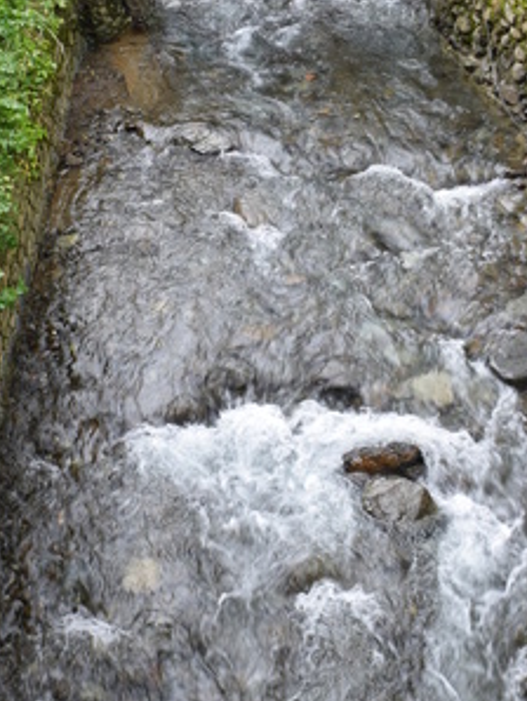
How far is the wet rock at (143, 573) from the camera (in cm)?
520.7
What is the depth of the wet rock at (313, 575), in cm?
513.3
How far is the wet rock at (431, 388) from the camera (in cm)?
613.7
